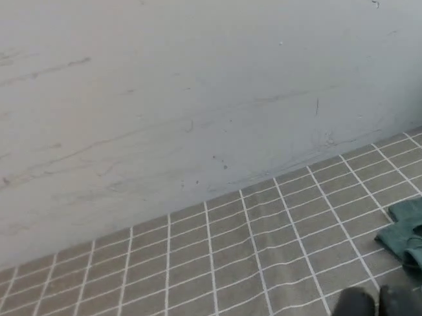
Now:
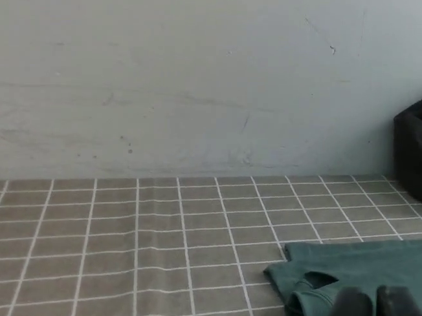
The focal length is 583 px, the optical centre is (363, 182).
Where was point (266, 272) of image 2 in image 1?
[378, 239]
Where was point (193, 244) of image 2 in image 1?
[304, 233]
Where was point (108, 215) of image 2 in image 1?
[224, 230]
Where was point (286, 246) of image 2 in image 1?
[389, 209]
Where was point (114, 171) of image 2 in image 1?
[218, 189]
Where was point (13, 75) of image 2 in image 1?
[103, 133]
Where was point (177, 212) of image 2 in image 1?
[282, 209]
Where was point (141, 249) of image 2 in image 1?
[260, 252]
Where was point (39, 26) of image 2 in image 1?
[107, 81]
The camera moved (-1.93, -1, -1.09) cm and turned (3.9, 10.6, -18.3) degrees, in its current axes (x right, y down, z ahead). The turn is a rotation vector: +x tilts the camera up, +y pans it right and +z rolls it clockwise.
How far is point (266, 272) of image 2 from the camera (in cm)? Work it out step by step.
Match in image 1: (378, 239)
Lens distortion: small
Without the rotation = (378, 239) rotated by (-3.9, -10.6, 18.3) degrees = (245, 264)
Disparity in x = 245 - 266 = -21 px
Pixels from centre = 245 - 363 = -118 px
Depth = (focal length × move right - pixels from centre × move ahead) / disparity = (583 × (-1.93) - (-118) × (-1.09)) / (-21) = (-1125.19 - 128.62) / (-21) = -1253.81 / (-21) = 59.7 cm
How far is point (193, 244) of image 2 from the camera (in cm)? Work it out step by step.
Match in image 1: (304, 233)
Lens distortion: small
Without the rotation = (304, 233) rotated by (-3.9, -10.6, 18.3) degrees = (172, 236)
Disparity in x = 172 - 193 = -21 px
Pixels from centre = 172 - 363 = -191 px
Depth = (focal length × move right - pixels from centre × move ahead) / disparity = (583 × (-1.93) - (-191) × (-1.09)) / (-21) = (-1125.19 - 208.19) / (-21) = -1333.38 / (-21) = 63.5 cm
